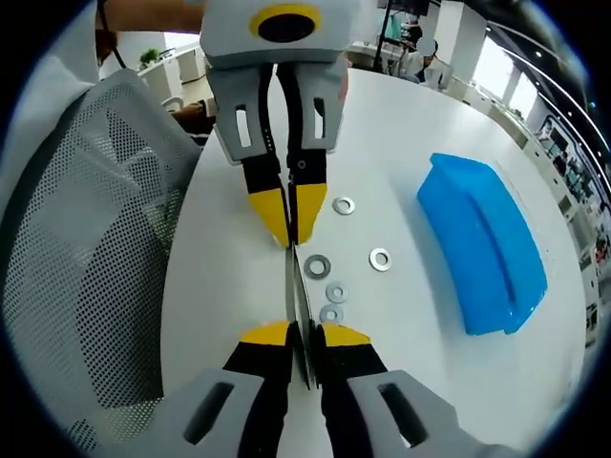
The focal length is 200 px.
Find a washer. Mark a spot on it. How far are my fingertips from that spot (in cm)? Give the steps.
Where the fingertips would meet: pixel (313, 325), depth ≈ 12.5 cm
Washer: pixel (317, 258), depth ≈ 14.7 cm
Forward = object depth − fingertip depth = 14.7 − 12.5 = 2.2 cm
Right of the fingertips ≈ 0.4 cm
Down from the fingertips ≈ -4.3 cm
Straight-line distance = √(forward² + right² + down²) = √(2.2² + 0.4² + (-4.3)²) = 4.8 cm
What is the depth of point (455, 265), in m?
0.140
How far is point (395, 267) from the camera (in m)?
0.148
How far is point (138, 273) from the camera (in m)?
0.132
